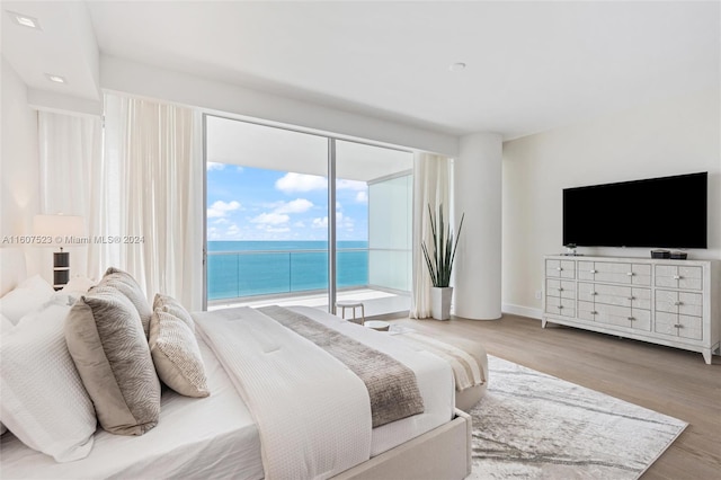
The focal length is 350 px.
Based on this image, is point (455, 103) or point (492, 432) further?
point (455, 103)

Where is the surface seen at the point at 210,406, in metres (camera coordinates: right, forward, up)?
(-0.56, 1.33, -0.62)

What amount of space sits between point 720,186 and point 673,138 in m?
0.70

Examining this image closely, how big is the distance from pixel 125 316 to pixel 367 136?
12.2ft

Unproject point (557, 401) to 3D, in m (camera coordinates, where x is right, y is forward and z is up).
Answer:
(1.38, 2.49, -1.14)

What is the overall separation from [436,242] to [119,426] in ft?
15.3

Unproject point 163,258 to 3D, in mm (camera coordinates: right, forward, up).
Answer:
(-1925, 3461, -182)

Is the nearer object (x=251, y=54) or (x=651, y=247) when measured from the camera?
(x=251, y=54)

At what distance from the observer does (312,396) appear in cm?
133

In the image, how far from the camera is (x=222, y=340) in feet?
6.15

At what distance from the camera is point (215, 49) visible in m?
2.92

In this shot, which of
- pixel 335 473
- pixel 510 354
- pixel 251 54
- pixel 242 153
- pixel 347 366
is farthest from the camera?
pixel 242 153

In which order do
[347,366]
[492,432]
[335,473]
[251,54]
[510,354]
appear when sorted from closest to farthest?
1. [335,473]
2. [347,366]
3. [492,432]
4. [251,54]
5. [510,354]

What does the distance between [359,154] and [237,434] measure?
448cm

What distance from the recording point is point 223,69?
3.25m

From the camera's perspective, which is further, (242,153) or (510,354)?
(242,153)

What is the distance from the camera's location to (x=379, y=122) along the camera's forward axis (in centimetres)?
461

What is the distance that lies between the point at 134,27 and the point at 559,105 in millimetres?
4289

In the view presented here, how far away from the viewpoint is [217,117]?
153 inches

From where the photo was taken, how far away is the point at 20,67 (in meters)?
2.34

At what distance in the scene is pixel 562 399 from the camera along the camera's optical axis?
2.53 meters

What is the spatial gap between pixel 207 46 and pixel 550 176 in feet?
14.9

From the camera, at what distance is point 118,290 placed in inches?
67.8
